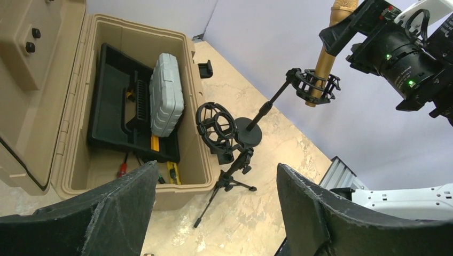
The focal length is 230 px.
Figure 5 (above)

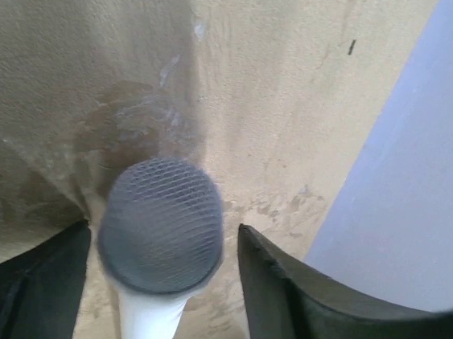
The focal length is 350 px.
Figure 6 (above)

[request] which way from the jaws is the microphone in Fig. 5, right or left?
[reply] right
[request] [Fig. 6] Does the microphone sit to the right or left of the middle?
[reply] left
